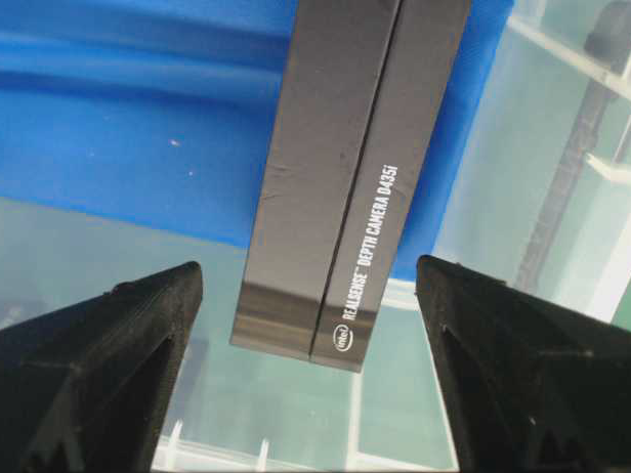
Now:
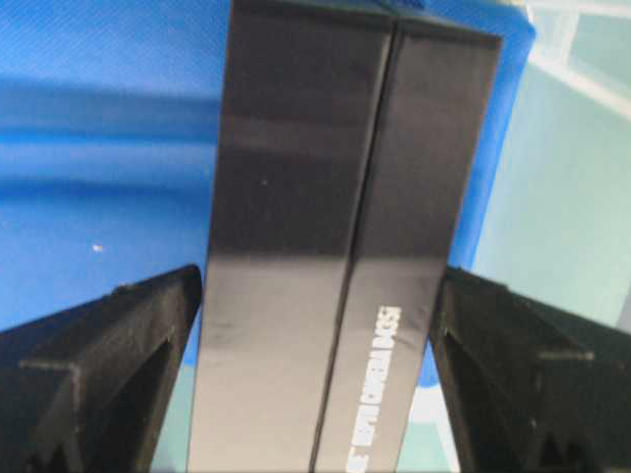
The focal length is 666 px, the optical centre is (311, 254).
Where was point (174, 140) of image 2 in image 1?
[240, 65]
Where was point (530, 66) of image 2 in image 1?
[508, 29]
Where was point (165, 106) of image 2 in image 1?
[236, 38]
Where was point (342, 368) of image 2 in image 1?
[355, 207]
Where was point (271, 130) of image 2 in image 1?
[326, 37]
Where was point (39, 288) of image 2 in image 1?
[124, 173]
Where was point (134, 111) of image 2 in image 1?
[213, 39]
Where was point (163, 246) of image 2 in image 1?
[222, 146]
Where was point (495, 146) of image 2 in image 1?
[478, 88]
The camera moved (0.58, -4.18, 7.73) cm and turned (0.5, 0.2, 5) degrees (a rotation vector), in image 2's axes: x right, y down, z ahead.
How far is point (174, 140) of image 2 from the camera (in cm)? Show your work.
Match in image 1: (240, 65)
Lens distortion: small
Without the rotation = (240, 65) rotated by (-0.5, -0.2, -5) degrees = (222, 78)
Disparity in y = 78 − 140 = -62 px
Pixels from centre = 78 − 254 = -176 px
Depth = (focal length × move down − pixels from centre × move ahead) / disparity = (666 × (-4.18) − (-176) × 7.73) / (-62) = (-2783.88 − (-1360.48)) / (-62) = -1423.4 / (-62) = 23.0 cm
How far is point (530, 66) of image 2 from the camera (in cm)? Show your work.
Match in image 1: (508, 29)
Lens distortion: small
Without the rotation = (508, 29) rotated by (-0.5, -0.2, -5) degrees = (485, 20)
Disparity in y = 20 − 66 = -46 px
Pixels from centre = 20 − 254 = -234 px
Depth = (focal length × move down − pixels from centre × move ahead) / disparity = (666 × (-4.18) − (-234) × 7.73) / (-46) = (-2783.88 − (-1808.82)) / (-46) = -975.06 / (-46) = 21.2 cm
